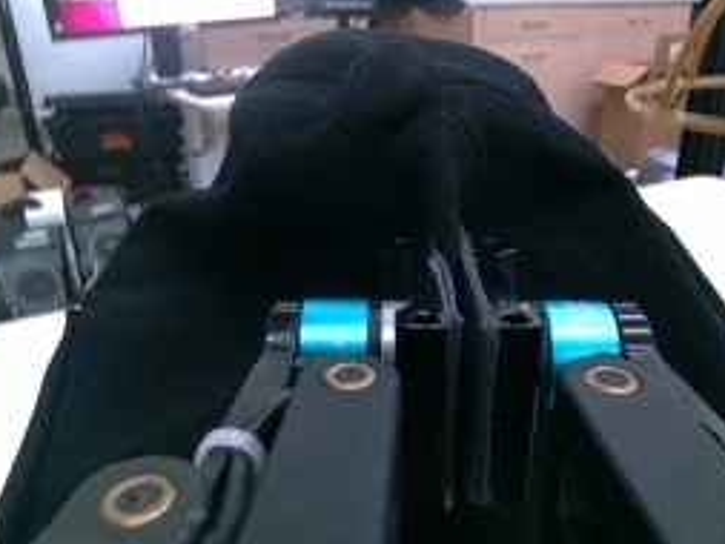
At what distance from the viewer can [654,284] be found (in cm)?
11.3

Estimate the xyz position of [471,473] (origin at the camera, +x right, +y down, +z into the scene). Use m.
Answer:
(0.015, 0.028, 0.088)

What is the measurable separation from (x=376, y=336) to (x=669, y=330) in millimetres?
60

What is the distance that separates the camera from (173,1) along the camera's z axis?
1654 millimetres

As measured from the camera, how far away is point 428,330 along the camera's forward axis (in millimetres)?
82

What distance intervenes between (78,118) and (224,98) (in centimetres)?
144.4

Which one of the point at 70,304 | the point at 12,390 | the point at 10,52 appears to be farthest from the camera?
the point at 10,52

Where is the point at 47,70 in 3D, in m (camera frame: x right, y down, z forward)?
(-1.425, -0.916, 2.821)

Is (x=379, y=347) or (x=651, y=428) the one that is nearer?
(x=651, y=428)

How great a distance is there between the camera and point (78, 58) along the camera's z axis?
2.840 metres

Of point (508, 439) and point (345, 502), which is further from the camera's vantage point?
point (508, 439)

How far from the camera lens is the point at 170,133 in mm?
2697

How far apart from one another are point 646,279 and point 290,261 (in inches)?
2.69

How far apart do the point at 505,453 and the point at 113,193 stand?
6.442ft

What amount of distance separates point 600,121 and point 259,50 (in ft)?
5.907

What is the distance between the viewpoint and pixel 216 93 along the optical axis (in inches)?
61.94

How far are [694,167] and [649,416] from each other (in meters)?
1.737

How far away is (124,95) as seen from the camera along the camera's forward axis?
268.4cm

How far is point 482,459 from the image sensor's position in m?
0.087

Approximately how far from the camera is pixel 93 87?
9.477 ft

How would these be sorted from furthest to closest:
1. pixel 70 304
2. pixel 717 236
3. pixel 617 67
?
pixel 617 67
pixel 70 304
pixel 717 236

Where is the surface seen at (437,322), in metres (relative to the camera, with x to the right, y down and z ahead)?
(0.010, 0.007, 0.084)

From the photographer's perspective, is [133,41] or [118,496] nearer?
[118,496]
